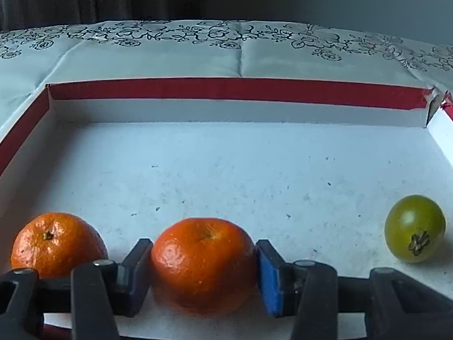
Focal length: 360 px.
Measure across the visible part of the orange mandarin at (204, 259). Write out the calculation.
Actual size ≈ 3.8 cm
Opposite edges: (204, 217), (204, 316)
Size in pixels = 316 - 217 = 99 px
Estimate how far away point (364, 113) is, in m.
0.263
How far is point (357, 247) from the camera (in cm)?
17.8
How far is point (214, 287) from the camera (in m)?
0.122
